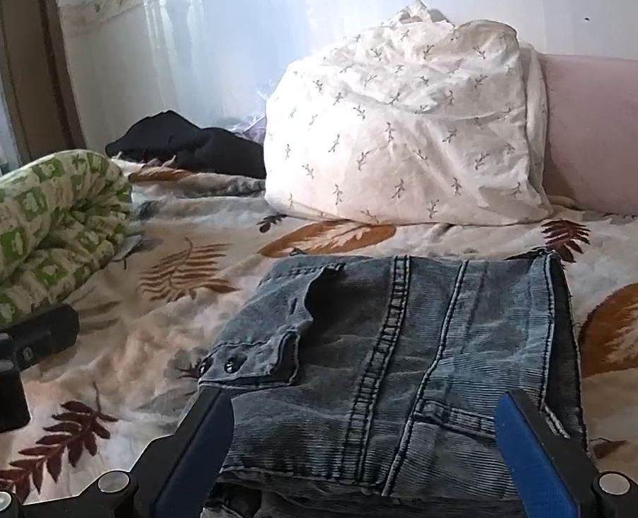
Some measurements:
**Figure out whether point 426,58 or the spot at pixel 404,359 is nearer the camera.**
The spot at pixel 404,359 is closer to the camera.

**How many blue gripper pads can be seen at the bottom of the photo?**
Two

**At what distance from the camera does point 358,393 appear?**
Around 219 millimeters.

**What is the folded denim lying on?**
A bed with a leaf-print cover

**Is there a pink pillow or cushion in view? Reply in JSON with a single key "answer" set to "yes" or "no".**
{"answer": "yes"}

